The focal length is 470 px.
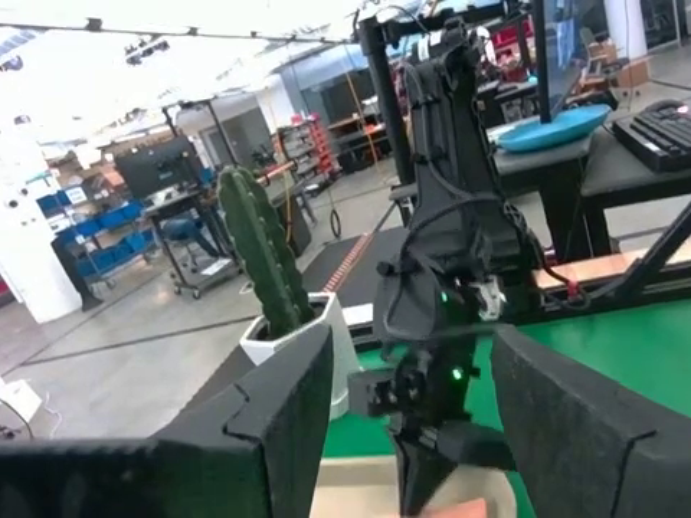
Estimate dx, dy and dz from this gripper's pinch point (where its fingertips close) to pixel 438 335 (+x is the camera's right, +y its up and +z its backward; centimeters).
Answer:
(6.2, -4.4, -27.6)

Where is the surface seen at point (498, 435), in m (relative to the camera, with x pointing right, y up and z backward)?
(0.122, -0.141, -0.363)

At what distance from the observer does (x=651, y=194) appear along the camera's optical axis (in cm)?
120.0

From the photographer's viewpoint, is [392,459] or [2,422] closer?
[392,459]

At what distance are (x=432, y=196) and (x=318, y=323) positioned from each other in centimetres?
25.3

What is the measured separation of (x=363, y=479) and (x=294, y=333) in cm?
21.3

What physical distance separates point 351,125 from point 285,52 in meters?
1.235

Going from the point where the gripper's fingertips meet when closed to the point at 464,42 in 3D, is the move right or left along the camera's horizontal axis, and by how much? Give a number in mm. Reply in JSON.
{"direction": "right", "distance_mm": 114}

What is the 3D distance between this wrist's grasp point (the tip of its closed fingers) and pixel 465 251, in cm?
32.6

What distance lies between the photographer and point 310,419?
8.2 cm

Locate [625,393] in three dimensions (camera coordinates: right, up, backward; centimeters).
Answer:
(4.2, -2.0, -6.8)

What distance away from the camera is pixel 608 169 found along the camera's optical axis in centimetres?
136.8

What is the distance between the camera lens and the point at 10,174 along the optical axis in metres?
5.264

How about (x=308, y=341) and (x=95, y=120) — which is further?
(x=95, y=120)

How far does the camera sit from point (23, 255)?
5.331 m

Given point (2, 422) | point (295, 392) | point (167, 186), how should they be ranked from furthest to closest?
point (167, 186) → point (2, 422) → point (295, 392)

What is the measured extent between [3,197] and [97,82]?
1656mm

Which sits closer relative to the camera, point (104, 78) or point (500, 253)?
point (500, 253)

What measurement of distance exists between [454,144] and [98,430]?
342.8cm

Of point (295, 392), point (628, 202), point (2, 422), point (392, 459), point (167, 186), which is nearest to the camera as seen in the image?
point (295, 392)

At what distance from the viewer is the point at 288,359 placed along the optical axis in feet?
0.278

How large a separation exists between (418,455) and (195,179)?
16.907 ft

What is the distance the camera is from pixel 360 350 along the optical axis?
2.619 feet

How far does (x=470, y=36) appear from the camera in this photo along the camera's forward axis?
51.7 cm

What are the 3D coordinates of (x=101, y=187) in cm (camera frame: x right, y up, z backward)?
(-286.1, 83.7, -561.6)

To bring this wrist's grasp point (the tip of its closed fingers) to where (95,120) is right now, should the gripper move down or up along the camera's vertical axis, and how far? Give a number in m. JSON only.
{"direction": "up", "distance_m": 1.669}

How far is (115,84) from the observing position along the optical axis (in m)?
5.651
